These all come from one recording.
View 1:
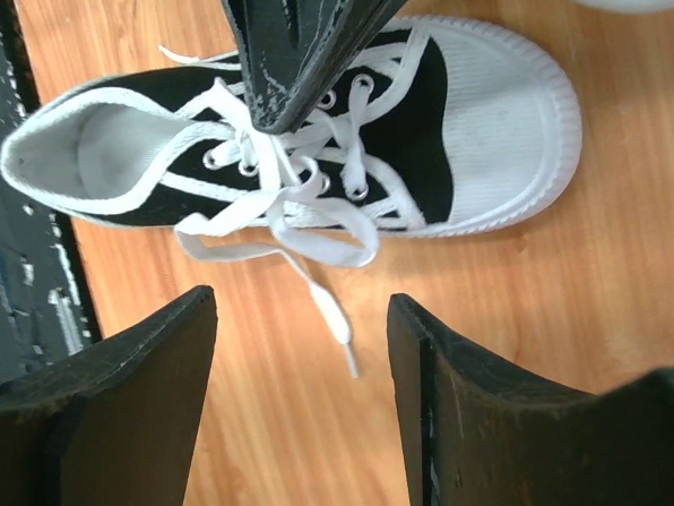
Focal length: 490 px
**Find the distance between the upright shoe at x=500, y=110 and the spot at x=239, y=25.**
About 9.8 centimeters apart.

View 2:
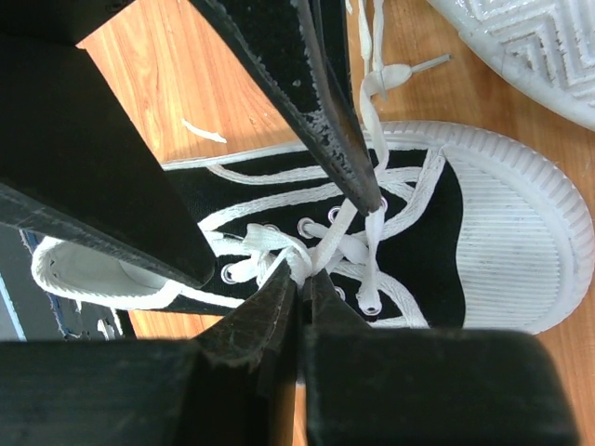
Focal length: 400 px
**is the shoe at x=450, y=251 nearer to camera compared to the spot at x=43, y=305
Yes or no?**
yes

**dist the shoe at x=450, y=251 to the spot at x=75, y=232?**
About 12.6 centimeters apart.

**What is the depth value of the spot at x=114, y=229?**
Around 10.0 centimeters.

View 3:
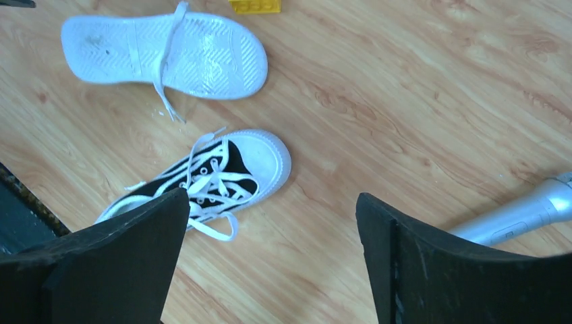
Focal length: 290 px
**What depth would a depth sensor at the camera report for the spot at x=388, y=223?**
About 10.0 centimeters.

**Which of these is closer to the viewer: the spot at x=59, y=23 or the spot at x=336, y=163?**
The spot at x=336, y=163 is in front.

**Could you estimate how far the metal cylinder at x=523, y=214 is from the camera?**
It's 29.4 centimeters away.

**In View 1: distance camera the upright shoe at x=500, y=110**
It's about 18.0 centimeters away.

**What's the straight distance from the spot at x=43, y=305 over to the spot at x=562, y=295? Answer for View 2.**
Somewhere around 37.0 centimeters.

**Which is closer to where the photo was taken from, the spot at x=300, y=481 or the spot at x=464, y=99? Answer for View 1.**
It's the spot at x=464, y=99.

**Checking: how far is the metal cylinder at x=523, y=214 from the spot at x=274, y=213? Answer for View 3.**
I'd say 26.8 centimeters.

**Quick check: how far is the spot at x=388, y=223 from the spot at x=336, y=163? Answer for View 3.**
My estimate is 26.5 centimeters.

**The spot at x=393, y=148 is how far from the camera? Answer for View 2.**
Somewhere near 15.8 centimeters.

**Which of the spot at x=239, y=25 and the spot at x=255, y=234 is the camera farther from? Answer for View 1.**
The spot at x=255, y=234 is more distant.

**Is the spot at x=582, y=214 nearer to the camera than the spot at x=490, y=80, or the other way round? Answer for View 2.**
The spot at x=582, y=214, it seems.

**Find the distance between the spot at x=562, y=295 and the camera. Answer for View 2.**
It's about 13.9 centimeters away.

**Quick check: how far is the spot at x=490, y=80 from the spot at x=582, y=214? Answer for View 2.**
About 6.9 centimeters apart.

